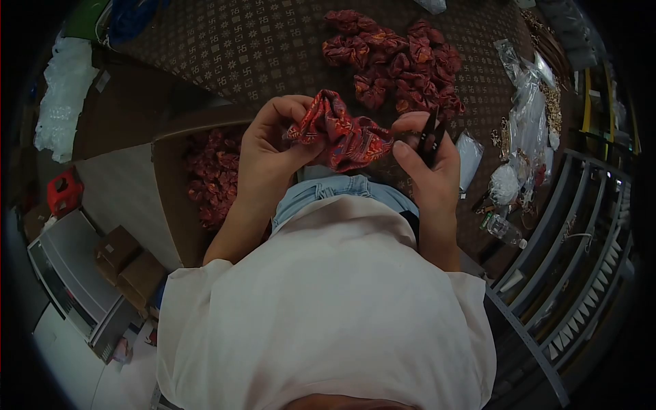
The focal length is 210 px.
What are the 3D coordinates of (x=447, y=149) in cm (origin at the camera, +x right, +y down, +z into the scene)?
(11.8, -5.6, 17.7)

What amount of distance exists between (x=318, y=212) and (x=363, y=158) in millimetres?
103

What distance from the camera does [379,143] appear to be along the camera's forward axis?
17.8cm

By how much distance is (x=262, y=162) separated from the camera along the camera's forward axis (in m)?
0.175

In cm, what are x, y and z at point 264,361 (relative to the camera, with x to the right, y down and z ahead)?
(-4.9, 12.0, 12.4)

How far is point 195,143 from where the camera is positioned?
0.897m

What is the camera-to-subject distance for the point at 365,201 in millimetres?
301

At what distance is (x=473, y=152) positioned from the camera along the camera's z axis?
0.474m

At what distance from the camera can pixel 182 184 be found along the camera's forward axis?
2.869ft

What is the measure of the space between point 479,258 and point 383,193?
2.045ft

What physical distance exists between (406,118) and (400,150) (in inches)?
1.34

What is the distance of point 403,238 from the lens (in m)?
0.296

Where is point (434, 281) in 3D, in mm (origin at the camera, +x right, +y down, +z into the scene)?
(110, 78, 185)

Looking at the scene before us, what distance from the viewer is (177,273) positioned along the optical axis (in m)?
0.233

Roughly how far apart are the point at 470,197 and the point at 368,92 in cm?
44.2

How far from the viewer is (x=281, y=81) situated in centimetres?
40.9

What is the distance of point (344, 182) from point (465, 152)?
0.373m
